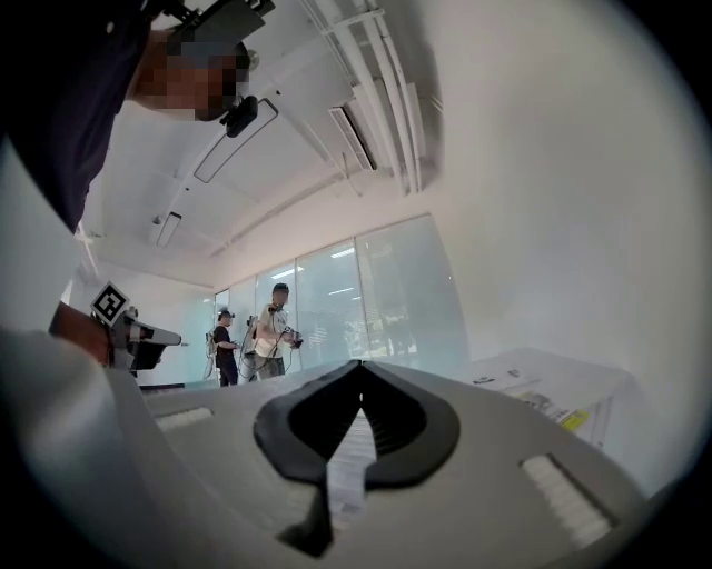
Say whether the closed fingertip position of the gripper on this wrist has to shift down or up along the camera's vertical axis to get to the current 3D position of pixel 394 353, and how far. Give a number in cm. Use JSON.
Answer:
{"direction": "down", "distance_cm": 72.0}

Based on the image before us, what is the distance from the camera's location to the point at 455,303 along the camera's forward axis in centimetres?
157.9

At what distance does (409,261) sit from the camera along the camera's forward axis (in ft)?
6.035

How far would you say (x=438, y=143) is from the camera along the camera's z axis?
143.7 centimetres

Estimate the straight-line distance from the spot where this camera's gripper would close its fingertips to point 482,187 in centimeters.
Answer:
138.9

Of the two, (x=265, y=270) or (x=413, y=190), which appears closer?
(x=413, y=190)

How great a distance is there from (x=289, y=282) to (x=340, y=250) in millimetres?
943

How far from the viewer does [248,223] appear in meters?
2.667

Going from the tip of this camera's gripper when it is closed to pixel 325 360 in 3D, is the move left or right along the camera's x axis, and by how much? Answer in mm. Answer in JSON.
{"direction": "left", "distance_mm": 423}

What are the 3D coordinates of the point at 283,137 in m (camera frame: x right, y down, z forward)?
(-0.927, -1.774, 1.576)

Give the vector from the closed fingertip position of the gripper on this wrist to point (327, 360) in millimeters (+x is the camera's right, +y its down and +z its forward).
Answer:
(-392, 930, 1888)

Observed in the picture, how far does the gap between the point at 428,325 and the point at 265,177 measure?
2937mm

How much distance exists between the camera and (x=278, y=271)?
2574 millimetres

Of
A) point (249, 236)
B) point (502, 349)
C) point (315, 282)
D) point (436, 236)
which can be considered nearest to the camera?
point (502, 349)

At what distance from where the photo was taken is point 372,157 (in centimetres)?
159.7

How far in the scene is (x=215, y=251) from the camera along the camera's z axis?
10.610 feet

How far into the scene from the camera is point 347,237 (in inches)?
86.17

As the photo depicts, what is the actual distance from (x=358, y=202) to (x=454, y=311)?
1844mm

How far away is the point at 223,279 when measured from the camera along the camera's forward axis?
3.195m

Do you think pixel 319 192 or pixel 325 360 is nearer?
pixel 325 360

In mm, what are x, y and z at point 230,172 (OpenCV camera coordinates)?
(-1785, -1531, 1766)

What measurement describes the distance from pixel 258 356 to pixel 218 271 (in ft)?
10.303

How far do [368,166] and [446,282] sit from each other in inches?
60.84

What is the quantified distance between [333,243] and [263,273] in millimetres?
1449

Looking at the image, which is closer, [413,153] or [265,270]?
[413,153]

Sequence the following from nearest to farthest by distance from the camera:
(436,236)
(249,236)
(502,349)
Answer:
(502,349) < (436,236) < (249,236)

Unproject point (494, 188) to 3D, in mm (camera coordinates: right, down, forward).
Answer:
(815, -570, 779)
